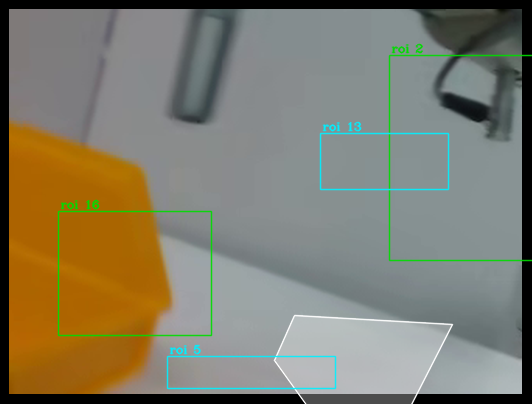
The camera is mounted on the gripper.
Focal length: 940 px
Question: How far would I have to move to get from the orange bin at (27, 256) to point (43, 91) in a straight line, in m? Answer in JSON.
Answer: {"value_m": 0.302}

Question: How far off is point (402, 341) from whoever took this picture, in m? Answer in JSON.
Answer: {"value_m": 0.720}

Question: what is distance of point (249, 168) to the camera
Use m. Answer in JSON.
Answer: {"value_m": 0.826}

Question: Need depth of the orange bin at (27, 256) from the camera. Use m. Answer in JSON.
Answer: {"value_m": 0.500}

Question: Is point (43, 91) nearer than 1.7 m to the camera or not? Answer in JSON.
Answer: {"value": true}

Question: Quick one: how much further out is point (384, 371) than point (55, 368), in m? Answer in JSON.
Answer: {"value_m": 0.247}

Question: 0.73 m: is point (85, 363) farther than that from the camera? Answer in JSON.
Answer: {"value": false}

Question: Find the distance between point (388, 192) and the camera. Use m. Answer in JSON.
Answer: {"value_m": 0.803}

